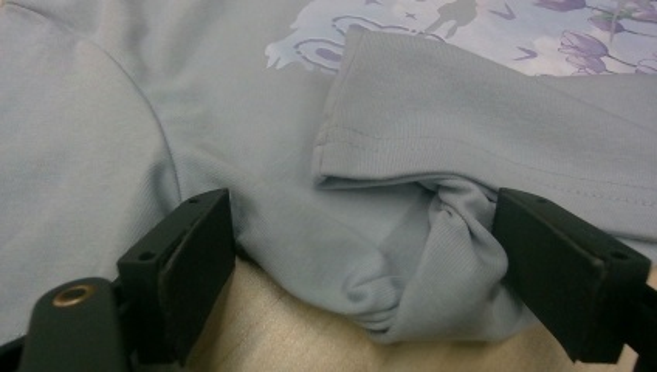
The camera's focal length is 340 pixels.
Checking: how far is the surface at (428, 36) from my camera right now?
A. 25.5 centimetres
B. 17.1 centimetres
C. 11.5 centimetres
B.

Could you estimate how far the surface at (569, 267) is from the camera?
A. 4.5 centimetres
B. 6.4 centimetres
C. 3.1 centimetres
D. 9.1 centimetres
B.

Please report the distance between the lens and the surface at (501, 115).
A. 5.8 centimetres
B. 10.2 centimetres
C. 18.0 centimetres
B.

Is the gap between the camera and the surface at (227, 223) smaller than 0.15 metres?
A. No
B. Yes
B.

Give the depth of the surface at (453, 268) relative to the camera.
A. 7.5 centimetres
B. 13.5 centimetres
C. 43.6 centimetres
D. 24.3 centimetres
A.

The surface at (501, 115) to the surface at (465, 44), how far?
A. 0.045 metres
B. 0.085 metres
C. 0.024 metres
B.

